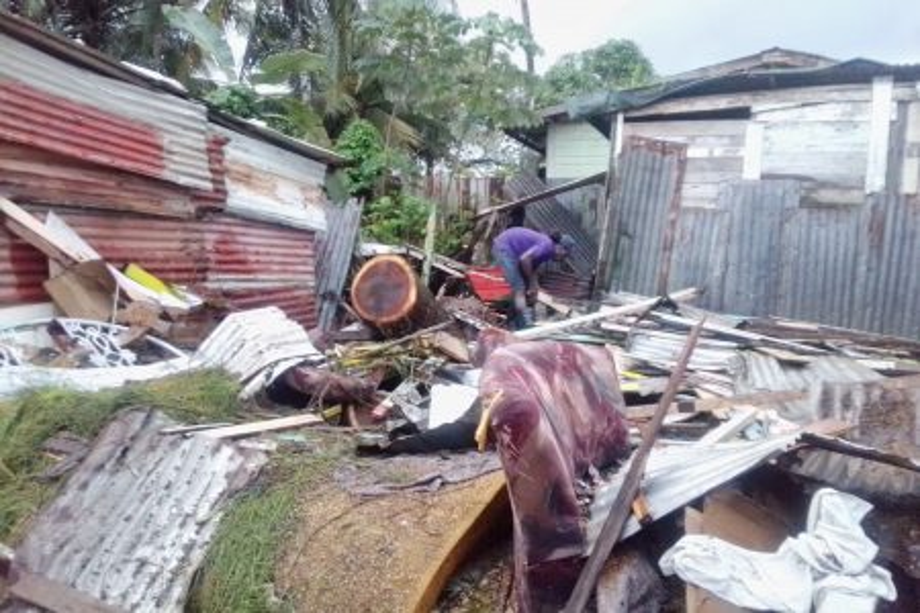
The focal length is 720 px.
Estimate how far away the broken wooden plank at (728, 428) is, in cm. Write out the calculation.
Edge pixels: (708, 444), (755, 408)
Physical size ~ 30.2 cm
Size in the image = sqrt((755 - 708)**2 + (444 - 408)**2) = 59 px
Distance from the camera = focal length * physical size / size in the image = 720 * 30.2 / 59 = 368.5 cm
